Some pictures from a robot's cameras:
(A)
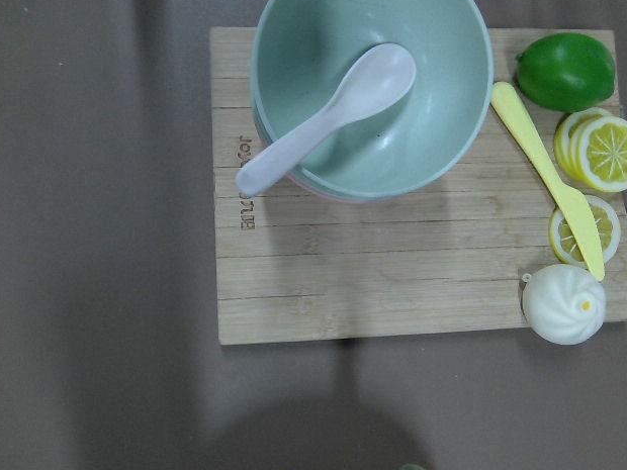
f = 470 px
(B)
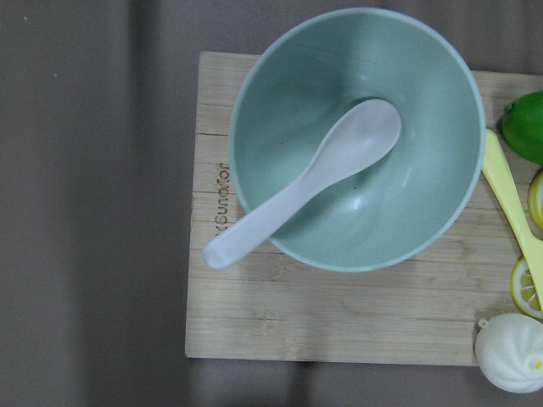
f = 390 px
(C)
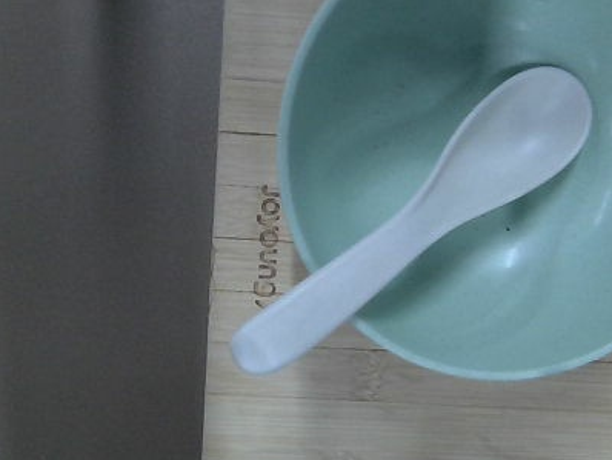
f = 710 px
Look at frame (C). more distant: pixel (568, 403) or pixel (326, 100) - pixel (568, 403)
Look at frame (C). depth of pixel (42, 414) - 0.320 m
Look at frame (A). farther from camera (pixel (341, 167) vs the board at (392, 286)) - the board at (392, 286)
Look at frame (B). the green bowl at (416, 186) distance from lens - 0.241 m
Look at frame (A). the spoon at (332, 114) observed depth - 0.267 m
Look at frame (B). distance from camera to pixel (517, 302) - 0.319 m
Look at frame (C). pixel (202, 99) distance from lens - 0.319 m
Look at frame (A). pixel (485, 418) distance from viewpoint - 0.366 m
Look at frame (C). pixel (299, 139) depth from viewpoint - 0.211 m
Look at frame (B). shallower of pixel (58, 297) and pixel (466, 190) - pixel (466, 190)
